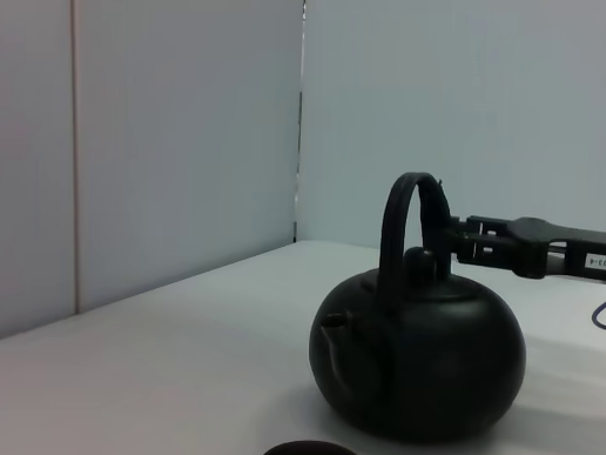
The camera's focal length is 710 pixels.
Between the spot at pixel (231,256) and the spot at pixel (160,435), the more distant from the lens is the spot at pixel (231,256).
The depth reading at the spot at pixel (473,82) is 34 inches.
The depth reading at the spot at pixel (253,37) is 33 inches.
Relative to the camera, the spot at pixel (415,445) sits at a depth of 17 inches.
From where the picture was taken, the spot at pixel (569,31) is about 32 inches away.
